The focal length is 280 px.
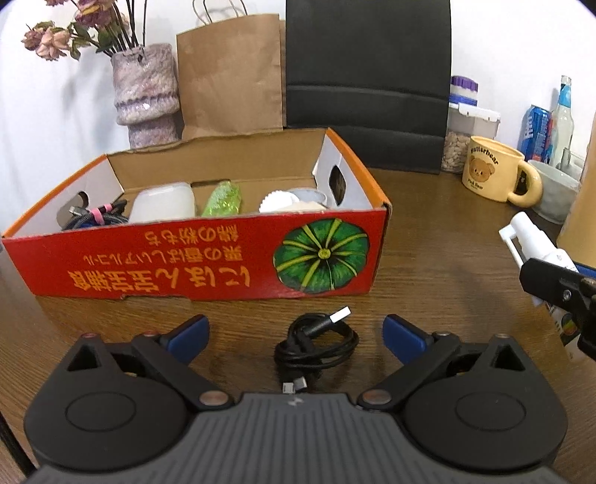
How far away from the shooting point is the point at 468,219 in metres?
0.293

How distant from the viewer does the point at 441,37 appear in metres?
0.286

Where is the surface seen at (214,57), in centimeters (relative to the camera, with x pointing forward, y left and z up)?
(40.0, 14.9, 34.5)

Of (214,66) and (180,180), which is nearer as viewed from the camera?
(180,180)

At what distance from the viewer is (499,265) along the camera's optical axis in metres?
0.222

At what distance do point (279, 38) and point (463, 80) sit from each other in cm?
31.8

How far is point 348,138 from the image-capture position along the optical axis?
1.341ft

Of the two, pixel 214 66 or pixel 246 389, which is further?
pixel 214 66

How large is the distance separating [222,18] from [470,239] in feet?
1.880

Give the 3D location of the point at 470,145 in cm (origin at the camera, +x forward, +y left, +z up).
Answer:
(35.0, -27.0, 16.1)

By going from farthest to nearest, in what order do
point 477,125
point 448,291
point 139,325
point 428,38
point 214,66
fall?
point 214,66 → point 477,125 → point 428,38 → point 448,291 → point 139,325

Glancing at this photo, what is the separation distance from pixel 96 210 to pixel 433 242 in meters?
0.360

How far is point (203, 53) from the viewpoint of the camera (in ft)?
1.313

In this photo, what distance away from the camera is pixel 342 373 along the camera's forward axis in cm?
14.9

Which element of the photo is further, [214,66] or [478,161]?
[214,66]

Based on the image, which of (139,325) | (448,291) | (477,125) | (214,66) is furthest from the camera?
(214,66)

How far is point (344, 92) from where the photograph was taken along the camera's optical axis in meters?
0.370

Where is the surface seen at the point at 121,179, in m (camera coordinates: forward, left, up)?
(0.358, 0.269, 0.106)

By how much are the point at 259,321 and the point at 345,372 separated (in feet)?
0.220

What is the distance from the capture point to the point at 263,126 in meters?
0.453

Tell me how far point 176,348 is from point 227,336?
0.071 m

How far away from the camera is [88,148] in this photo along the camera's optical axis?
589 millimetres

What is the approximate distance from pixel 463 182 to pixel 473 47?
12.05 inches
